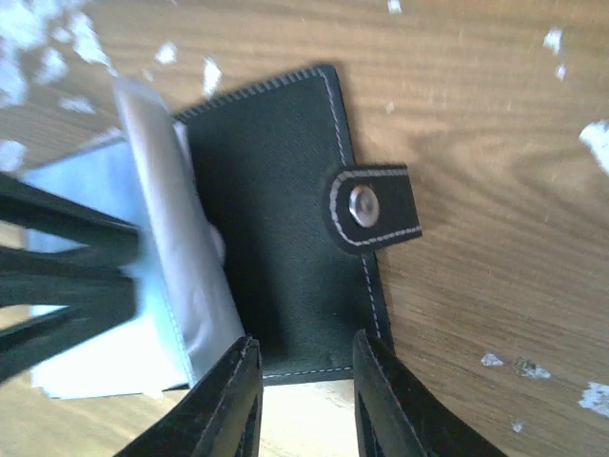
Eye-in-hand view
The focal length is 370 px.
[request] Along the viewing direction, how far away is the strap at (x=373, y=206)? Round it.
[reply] 0.09 m.
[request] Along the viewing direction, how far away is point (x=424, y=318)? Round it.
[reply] 0.12 m.
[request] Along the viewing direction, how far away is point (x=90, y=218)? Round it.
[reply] 0.12 m.
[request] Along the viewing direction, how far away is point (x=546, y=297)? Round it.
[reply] 0.11 m.
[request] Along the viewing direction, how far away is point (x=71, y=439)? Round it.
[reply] 0.17 m.
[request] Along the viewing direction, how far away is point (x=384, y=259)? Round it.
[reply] 0.12 m.
